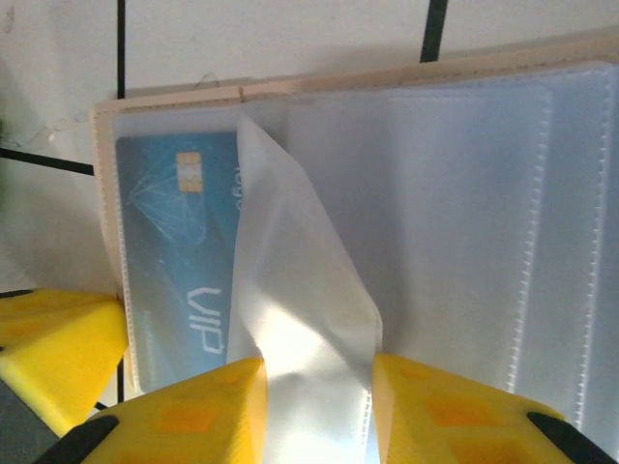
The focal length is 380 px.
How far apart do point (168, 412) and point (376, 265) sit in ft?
0.17

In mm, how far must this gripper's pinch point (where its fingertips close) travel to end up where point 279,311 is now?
18

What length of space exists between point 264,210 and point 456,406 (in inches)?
2.29

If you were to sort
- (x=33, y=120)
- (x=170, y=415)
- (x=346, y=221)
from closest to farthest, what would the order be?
(x=170, y=415) → (x=346, y=221) → (x=33, y=120)

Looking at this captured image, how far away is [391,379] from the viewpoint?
0.250 feet

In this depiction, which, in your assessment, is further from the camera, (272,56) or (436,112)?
(272,56)

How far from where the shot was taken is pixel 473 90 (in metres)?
0.08

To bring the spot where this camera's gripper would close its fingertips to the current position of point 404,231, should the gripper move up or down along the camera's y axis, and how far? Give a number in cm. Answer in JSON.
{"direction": "up", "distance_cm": 3.5}

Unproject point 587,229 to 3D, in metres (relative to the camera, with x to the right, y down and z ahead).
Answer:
(0.055, -0.001, 0.075)

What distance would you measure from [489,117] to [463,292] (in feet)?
0.12

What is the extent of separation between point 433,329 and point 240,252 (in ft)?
0.17

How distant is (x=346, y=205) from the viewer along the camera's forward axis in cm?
9.2

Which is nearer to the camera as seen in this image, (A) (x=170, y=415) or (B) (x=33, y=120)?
(A) (x=170, y=415)

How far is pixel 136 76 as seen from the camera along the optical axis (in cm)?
12.4

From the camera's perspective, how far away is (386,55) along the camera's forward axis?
0.09m

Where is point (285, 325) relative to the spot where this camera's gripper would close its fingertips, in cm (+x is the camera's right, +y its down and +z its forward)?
(-0.8, -1.2, 0.2)

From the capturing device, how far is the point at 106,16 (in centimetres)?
12.5

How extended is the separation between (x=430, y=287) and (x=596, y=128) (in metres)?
0.04

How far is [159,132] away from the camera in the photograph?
111mm

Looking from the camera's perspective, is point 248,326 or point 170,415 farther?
point 248,326

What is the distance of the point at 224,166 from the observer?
0.10 meters

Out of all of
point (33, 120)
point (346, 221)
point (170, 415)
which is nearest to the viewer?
point (170, 415)

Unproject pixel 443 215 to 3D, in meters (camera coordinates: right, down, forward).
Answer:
(0.030, -0.005, 0.084)

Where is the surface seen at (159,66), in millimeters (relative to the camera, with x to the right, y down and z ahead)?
(-47, -53, 119)

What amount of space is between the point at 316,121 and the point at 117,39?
0.266ft

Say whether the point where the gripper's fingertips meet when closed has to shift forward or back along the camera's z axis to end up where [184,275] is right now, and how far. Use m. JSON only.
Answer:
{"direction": "forward", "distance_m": 0.021}

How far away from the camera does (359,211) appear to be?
9.1 centimetres
